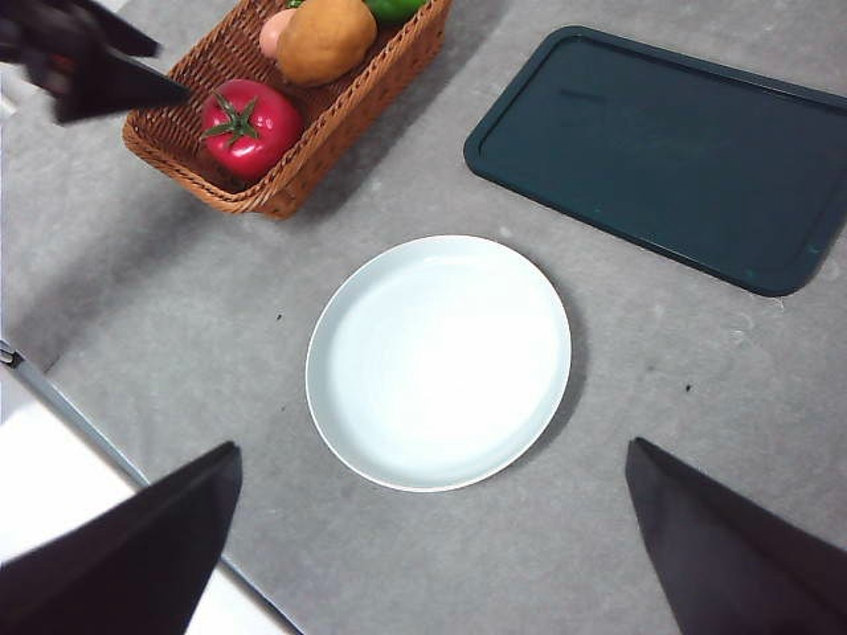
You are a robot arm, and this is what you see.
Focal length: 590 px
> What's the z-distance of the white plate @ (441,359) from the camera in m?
That's 0.416 m.
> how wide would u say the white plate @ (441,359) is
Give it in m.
roughly 0.185 m
